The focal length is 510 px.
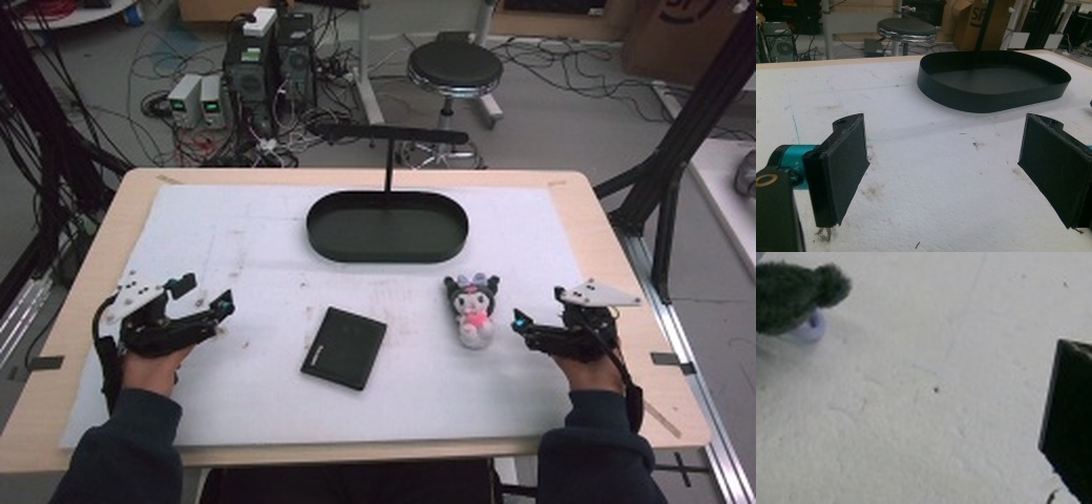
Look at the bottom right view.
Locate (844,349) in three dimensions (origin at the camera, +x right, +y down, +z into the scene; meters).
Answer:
(-0.032, -0.011, 0.202)

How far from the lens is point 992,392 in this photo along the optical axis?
208 millimetres

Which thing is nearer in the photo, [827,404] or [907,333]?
[827,404]

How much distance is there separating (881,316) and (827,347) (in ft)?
0.100

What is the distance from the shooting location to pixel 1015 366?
0.220 m

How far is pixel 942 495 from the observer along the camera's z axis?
6.78 inches

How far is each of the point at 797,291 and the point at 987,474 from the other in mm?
90

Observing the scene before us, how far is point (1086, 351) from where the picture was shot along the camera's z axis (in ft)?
0.338

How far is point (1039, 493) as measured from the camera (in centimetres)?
18.3

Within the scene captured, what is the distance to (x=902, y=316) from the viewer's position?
22.3 cm

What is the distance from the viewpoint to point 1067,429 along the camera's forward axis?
0.351ft

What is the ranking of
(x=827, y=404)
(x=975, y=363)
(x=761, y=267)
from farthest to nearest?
(x=975, y=363)
(x=827, y=404)
(x=761, y=267)

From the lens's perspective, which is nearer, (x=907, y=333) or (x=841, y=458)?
(x=841, y=458)

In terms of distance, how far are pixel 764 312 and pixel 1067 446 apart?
0.321ft

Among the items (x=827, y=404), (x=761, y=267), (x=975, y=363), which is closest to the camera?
(x=761, y=267)

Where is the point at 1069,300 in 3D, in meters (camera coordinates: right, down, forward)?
(0.065, -0.035, 0.257)

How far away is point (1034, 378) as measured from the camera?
218mm

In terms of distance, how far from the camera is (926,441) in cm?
18.4

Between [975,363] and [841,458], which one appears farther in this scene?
[975,363]

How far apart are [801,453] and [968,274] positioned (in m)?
0.128

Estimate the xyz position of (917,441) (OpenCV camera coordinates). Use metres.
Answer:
(-0.003, 0.022, 0.183)

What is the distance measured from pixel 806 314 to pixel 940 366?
63 millimetres
